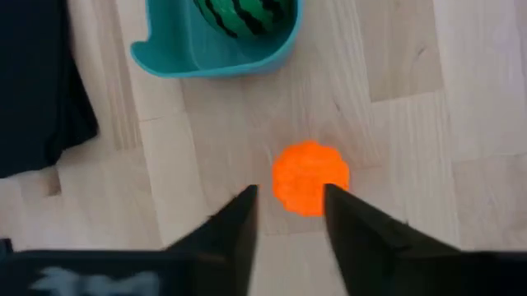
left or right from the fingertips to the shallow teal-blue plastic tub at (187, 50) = left
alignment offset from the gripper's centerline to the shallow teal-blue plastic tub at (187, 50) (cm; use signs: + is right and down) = (-7.1, -5.5)
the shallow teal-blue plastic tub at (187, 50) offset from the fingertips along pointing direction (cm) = 12.5
